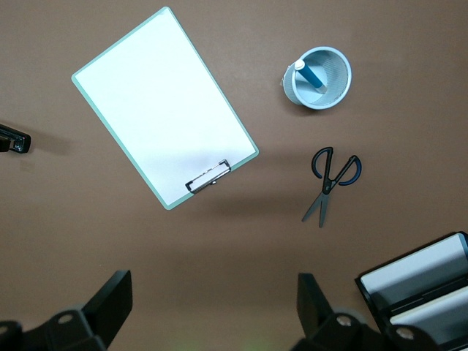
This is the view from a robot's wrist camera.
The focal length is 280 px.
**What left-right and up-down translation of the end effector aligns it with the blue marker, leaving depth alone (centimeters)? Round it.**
right by 11, up by 19

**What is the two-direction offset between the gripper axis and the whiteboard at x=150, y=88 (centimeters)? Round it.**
left by 14, up by 18

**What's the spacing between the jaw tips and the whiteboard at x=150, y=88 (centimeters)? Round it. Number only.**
45

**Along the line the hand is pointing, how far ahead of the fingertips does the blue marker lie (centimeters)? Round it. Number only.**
26

